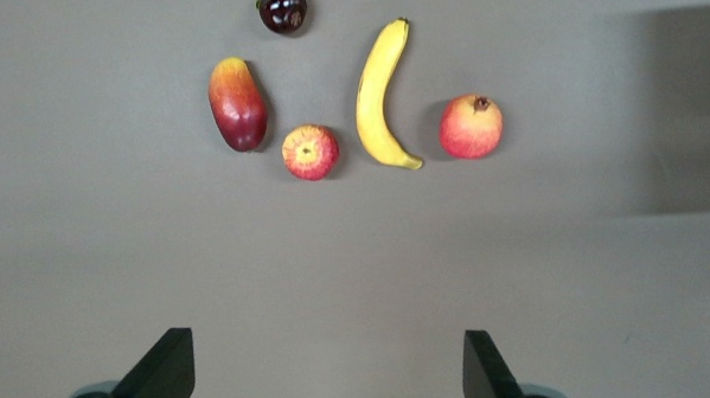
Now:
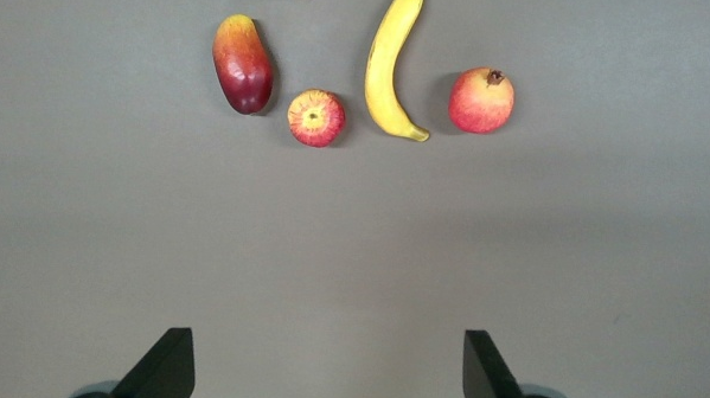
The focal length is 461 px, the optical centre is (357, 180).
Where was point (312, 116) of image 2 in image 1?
[305, 151]
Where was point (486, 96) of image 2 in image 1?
[474, 123]
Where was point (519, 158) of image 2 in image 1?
[514, 180]
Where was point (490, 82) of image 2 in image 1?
[476, 108]
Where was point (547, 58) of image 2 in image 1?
[534, 81]
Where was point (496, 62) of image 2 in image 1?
[484, 87]
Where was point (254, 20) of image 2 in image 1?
[246, 62]
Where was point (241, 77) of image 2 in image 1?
[236, 117]
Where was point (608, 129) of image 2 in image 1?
[602, 147]
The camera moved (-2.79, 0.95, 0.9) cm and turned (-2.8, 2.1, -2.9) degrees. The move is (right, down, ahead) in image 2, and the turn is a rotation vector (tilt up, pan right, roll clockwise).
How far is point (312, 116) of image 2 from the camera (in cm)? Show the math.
Same point in image 1: (305, 151)
Lens distortion: small
Without the rotation = (305, 151) rotated by (2.8, -2.1, 2.9) degrees = (290, 125)
Parallax in x = 290 - 312 = -22 px
Pixels from centre = 290 - 357 = -67 px
Depth = (focal length * move right - pixels from centre * move ahead) / parallax = (461 * (-2.79) - (-67) * 0.9) / (-22) = (-1286.19 - (-60.3)) / (-22) = -1225.89 / (-22) = 55.7 cm
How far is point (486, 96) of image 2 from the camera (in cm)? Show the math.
Same point in image 1: (474, 123)
Lens distortion: small
Without the rotation = (474, 123) rotated by (2.8, -2.1, 2.9) degrees = (460, 106)
Parallax in x = 460 - 486 = -26 px
Pixels from centre = 460 - 357 = 103 px
Depth = (focal length * move right - pixels from centre * move ahead) / parallax = (461 * (-2.79) - 103 * 0.9) / (-26) = (-1286.19 - 92.7) / (-26) = -1378.89 / (-26) = 53.0 cm
